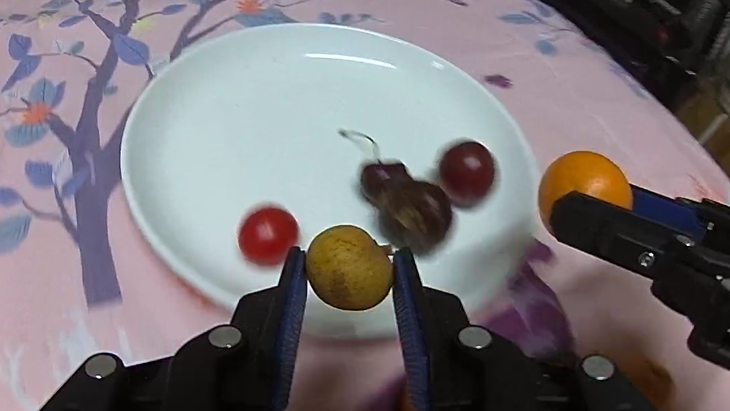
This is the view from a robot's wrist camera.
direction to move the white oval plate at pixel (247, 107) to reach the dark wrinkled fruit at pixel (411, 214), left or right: right
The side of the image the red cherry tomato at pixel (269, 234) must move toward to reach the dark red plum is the right.
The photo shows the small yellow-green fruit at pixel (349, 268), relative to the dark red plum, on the left.
